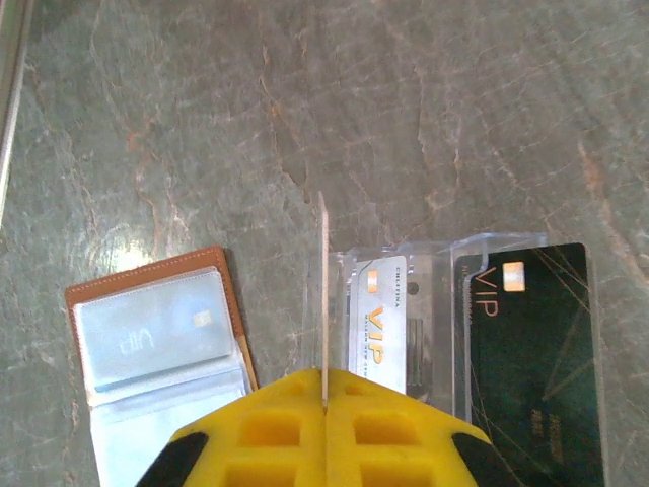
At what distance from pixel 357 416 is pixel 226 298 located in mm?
187

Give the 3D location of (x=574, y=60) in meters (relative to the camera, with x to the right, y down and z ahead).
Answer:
(0.164, -0.120, 0.262)

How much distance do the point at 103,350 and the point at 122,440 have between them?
0.05 metres

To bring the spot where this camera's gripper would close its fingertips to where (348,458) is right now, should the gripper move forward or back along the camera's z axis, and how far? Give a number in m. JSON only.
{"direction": "back", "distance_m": 0.036}

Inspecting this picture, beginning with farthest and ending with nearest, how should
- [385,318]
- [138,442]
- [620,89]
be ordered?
[620,89] > [138,442] > [385,318]

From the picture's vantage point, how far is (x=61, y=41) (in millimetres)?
288

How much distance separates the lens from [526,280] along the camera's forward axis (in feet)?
0.47

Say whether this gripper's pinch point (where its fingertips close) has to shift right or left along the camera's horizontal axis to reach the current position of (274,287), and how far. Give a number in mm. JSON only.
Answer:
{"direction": "left", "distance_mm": 34}

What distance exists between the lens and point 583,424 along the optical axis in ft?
0.41

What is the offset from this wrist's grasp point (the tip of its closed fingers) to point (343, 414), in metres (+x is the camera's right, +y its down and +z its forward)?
(0.002, -0.005, -0.024)

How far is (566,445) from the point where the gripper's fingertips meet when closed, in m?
0.09

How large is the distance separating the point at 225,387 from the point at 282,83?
0.657 ft

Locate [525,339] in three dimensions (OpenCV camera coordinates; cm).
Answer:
(7.1, 3.6, 14.2)

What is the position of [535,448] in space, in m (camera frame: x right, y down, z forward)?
(0.071, 0.072, 0.135)

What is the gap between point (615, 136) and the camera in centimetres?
25.2

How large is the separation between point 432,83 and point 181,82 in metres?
0.17

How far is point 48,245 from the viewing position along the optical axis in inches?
10.33

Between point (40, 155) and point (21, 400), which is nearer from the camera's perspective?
point (21, 400)

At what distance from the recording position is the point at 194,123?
0.27 meters

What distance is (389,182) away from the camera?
256 mm

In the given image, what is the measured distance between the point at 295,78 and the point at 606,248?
22.7 centimetres

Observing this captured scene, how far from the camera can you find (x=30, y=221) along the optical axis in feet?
0.87

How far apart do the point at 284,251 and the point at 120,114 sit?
15.3 cm

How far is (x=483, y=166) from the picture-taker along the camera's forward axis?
9.99 inches

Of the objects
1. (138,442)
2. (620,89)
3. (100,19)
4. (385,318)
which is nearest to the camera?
(385,318)

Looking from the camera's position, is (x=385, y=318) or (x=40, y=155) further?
(x=40, y=155)

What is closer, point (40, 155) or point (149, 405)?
point (149, 405)
